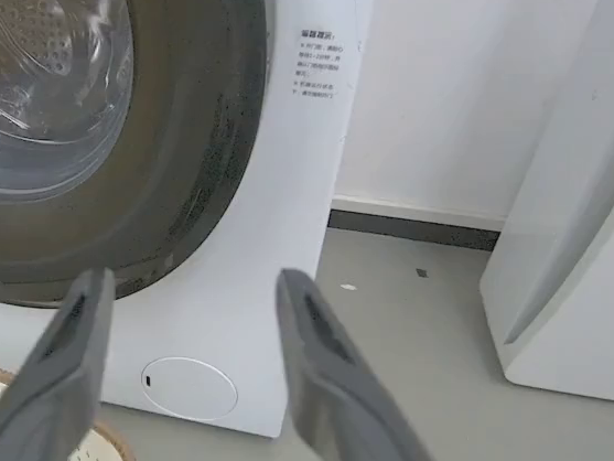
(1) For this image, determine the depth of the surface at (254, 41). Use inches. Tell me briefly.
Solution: I'd say 12.8 inches.
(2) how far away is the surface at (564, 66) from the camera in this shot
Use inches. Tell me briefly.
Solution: The surface at (564, 66) sits about 34.9 inches away.
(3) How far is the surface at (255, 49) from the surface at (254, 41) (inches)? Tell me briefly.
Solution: About 0.2 inches, straight-line.
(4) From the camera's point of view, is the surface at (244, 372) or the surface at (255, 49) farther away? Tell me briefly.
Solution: It would be the surface at (244, 372).
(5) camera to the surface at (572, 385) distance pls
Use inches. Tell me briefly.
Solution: Roughly 31.1 inches.
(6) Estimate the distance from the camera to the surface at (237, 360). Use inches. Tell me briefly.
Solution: That's 22.3 inches.
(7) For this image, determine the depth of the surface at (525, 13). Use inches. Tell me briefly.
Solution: 33.4 inches from the camera.
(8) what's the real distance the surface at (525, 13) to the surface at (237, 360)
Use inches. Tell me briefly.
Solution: Roughly 25.1 inches.
